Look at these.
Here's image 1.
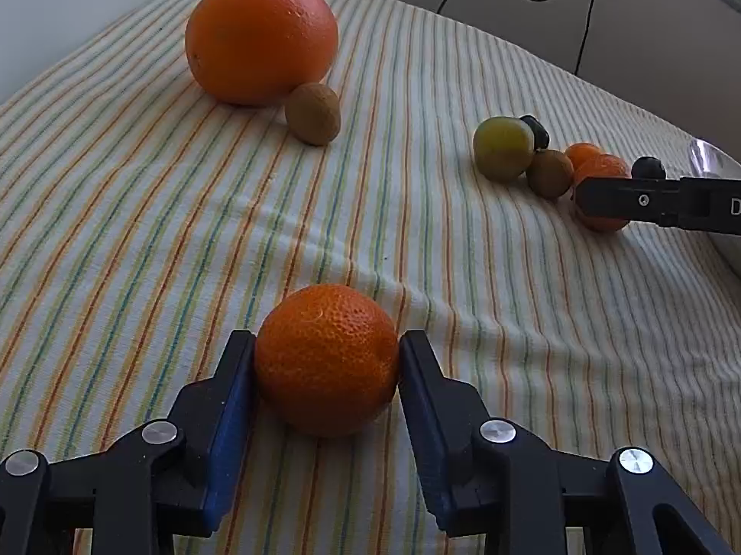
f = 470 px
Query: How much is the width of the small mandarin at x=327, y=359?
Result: I'd put it at 3.4cm.
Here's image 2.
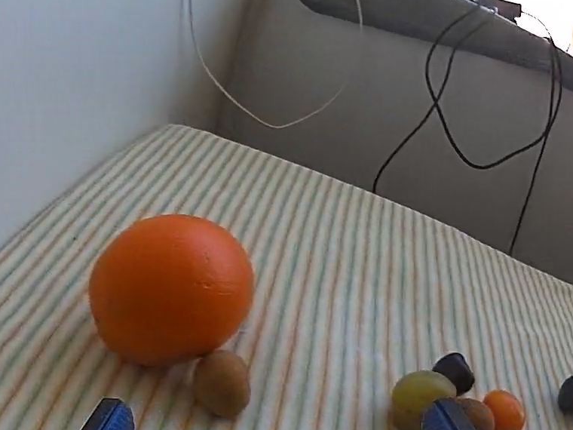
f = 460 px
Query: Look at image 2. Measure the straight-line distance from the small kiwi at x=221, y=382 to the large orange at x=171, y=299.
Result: It comes to 4.0cm.
